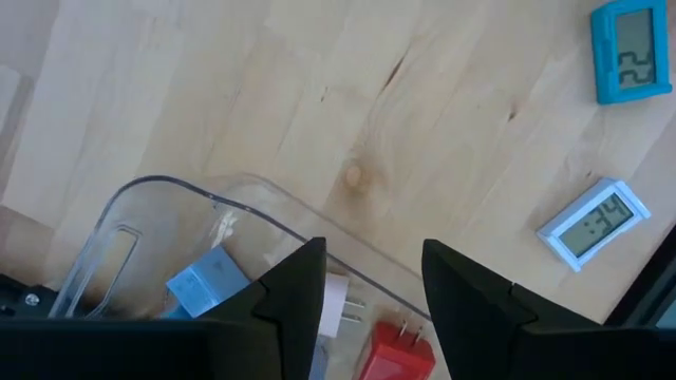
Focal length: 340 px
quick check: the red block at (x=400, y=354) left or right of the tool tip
right
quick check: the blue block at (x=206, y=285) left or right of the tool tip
left
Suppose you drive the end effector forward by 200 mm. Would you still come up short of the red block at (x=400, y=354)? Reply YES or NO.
NO
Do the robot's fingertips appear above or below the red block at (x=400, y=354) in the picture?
above
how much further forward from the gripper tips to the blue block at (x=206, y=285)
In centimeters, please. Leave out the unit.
9.4
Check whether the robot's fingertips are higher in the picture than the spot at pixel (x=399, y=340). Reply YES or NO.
YES
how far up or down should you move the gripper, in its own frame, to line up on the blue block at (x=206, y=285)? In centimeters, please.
down 7.8
